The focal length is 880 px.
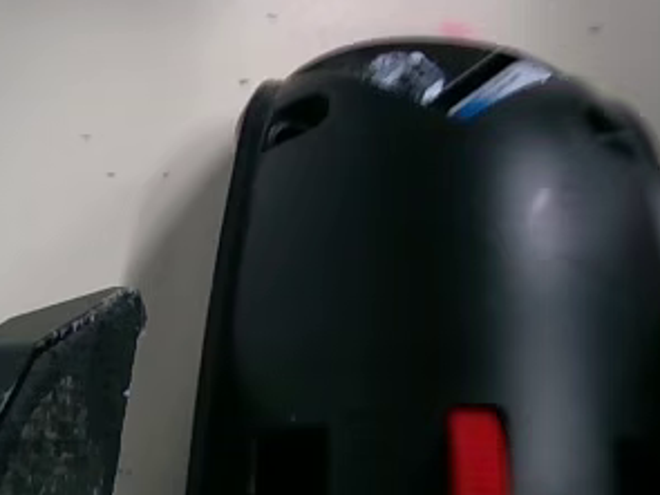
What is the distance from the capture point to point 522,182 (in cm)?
11.2

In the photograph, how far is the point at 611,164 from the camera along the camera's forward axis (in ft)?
0.389

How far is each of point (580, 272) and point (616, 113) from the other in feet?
0.116

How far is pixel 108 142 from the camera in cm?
14.8

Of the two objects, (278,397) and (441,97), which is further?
(441,97)

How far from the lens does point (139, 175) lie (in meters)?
0.143

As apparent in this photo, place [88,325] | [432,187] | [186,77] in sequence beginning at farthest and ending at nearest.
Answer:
[186,77]
[432,187]
[88,325]

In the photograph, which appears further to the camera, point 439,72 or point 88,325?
point 439,72

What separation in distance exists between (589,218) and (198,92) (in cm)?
7.6

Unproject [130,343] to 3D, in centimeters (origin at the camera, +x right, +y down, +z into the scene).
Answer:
(-2.3, 1.1, 10.5)

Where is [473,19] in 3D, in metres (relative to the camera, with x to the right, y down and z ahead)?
(0.028, -0.045, 0.171)

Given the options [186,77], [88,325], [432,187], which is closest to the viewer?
[88,325]

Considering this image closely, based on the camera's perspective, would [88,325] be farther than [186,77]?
No

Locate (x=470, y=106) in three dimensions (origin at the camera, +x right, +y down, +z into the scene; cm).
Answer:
(2.0, -1.9, 12.1)

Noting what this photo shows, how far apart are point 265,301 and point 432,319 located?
0.066ft

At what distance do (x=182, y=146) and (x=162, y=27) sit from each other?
1.31 inches

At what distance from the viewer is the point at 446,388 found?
0.304 ft

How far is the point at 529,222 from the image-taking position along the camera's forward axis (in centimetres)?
10.7

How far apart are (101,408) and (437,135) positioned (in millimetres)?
55

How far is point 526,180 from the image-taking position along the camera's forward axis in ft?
0.367

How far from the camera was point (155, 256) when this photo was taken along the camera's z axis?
0.133 meters

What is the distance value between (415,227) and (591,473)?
34 millimetres

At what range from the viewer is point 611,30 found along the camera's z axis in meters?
0.170
